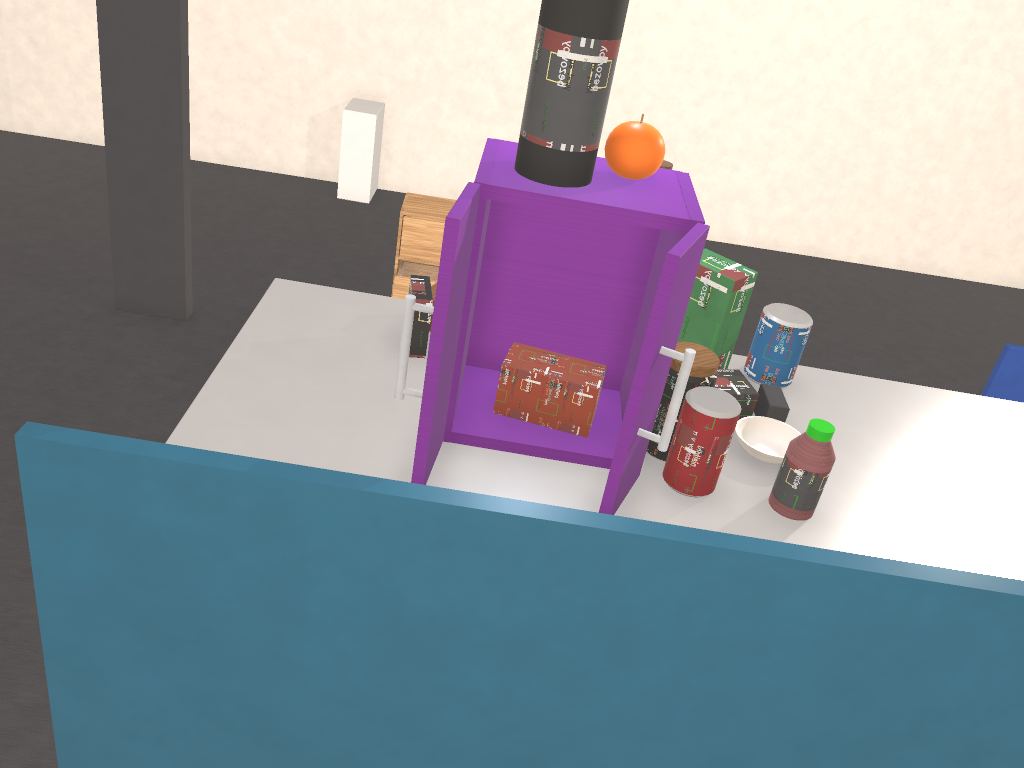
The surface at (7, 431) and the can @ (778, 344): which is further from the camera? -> The surface at (7, 431)
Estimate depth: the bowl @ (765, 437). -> 4.2 feet
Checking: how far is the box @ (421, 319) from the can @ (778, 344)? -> 1.7 feet
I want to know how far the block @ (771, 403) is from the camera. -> 4.2 feet
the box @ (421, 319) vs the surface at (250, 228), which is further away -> The surface at (250, 228)
